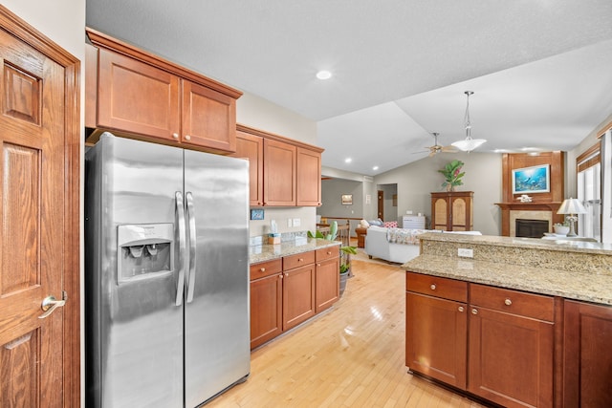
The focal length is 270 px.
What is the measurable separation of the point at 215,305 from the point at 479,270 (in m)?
1.89

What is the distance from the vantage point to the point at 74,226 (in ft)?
4.59

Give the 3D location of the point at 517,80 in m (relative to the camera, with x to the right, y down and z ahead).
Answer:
(2.70, -1.57, 3.46)

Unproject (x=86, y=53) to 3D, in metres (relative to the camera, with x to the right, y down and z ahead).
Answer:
(-1.30, -0.89, 1.60)

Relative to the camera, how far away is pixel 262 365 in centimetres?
235

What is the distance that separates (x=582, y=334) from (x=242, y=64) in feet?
9.85

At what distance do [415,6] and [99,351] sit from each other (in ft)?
8.76

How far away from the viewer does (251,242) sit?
10.0ft

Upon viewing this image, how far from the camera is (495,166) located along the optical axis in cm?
859

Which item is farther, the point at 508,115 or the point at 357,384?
the point at 508,115

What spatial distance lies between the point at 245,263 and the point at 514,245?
6.87 feet

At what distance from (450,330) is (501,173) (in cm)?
848

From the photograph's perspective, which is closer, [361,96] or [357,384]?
[357,384]

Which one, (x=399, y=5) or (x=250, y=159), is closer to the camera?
(x=399, y=5)

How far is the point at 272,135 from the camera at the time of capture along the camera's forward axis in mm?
3043

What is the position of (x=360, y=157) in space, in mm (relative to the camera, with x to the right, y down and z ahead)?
(1701, -1450, 8375)

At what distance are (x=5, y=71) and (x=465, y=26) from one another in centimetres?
251

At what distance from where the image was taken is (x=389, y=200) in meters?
11.8

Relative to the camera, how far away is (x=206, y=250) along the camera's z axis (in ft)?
5.92

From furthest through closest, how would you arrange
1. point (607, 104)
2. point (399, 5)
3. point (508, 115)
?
point (508, 115) > point (607, 104) > point (399, 5)

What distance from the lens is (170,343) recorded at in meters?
1.64

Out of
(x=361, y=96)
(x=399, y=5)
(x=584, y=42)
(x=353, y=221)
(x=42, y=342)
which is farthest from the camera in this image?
(x=353, y=221)

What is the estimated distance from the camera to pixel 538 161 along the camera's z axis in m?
7.51
